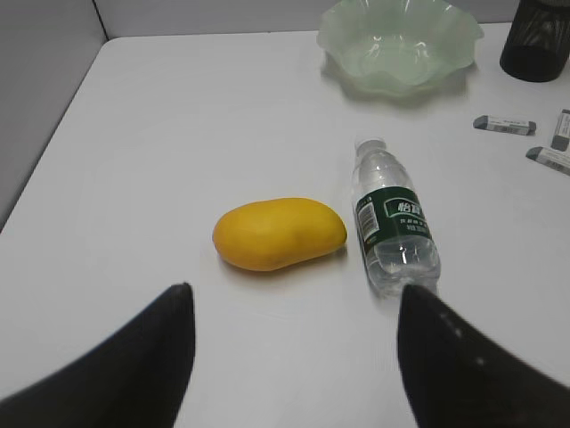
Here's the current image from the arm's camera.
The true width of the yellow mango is 6 cm.
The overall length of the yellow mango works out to 11 cm.
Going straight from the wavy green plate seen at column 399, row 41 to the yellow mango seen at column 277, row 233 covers 42 cm.
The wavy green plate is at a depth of 65 cm.
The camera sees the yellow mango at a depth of 37 cm.
